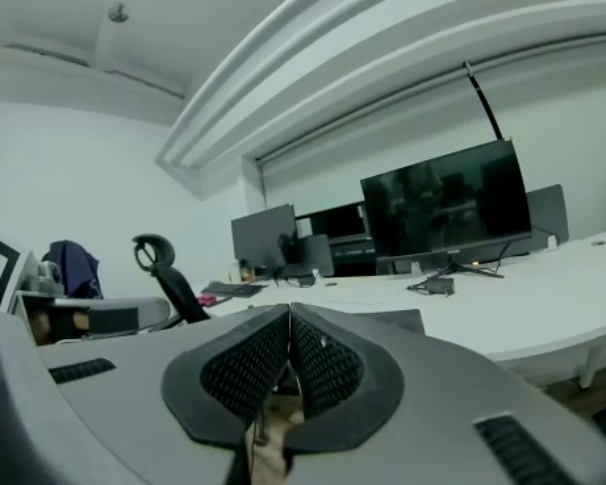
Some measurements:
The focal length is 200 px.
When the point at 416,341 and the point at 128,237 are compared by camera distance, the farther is the point at 128,237.
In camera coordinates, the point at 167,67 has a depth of 1.503 m.
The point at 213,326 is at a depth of 0.084 m.
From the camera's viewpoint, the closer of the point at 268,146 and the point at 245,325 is the point at 245,325.
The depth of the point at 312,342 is 0.091 m.
